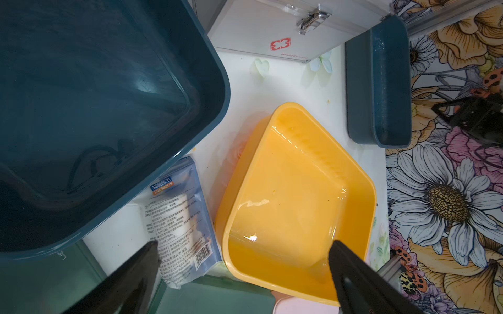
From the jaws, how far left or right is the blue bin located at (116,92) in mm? Around 158 mm to the left.
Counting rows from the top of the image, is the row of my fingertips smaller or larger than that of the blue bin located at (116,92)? The row number is larger for the fingertips.
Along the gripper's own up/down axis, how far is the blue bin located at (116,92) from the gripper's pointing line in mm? Should be 52 mm up.
